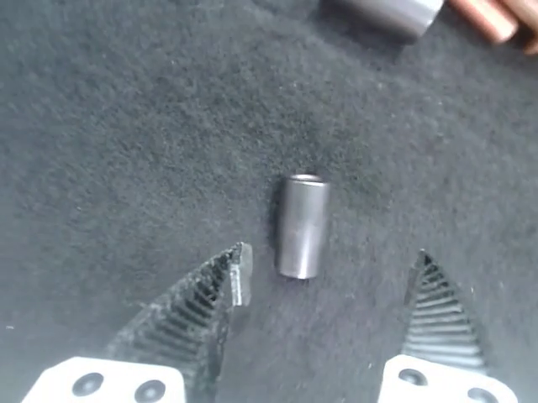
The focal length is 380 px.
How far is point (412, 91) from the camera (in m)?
0.137
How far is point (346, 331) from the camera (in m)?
0.155
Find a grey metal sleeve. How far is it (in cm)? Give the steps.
Pixel: (303, 225)
Edges: (295, 278), (307, 175)
Size in the image = sqrt((307 - 295)**2 + (278 - 175)**2) = 104 px
Real size ~ 4.2 cm
Distance from the camera = focal length * real size / size in the image = 380 * 4.2 / 104 = 15.3 cm
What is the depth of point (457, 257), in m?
0.149
